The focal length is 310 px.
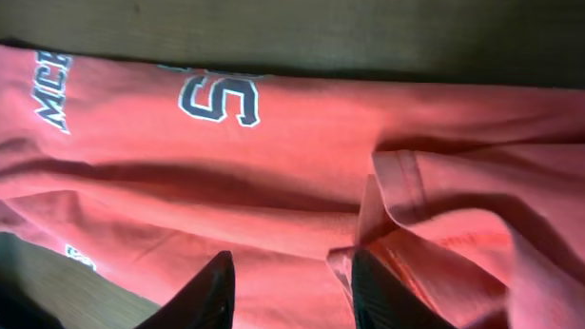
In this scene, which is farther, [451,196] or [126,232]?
[126,232]

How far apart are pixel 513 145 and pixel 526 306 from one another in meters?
0.063

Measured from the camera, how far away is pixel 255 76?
0.173m

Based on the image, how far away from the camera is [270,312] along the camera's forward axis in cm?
19.4

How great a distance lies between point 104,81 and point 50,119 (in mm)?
62

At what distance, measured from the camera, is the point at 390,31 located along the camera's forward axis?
15.2cm

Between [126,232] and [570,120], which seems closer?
[570,120]

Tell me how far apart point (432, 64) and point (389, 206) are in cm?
7.2

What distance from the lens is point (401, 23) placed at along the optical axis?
0.149 meters

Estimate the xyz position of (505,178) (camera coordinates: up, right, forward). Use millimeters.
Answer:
(-6, 86, 124)

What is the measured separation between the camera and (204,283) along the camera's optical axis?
0.233ft

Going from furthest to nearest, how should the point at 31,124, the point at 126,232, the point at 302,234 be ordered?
the point at 31,124, the point at 126,232, the point at 302,234

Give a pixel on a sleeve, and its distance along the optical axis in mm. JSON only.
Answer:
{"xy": [407, 182], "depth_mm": 138}

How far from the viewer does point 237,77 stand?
17.3cm

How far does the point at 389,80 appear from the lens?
157 mm

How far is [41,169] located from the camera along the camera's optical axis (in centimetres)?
25.1

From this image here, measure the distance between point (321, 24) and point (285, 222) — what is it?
0.109 m

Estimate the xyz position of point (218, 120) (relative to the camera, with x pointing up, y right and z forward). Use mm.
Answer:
(25, -42, 173)
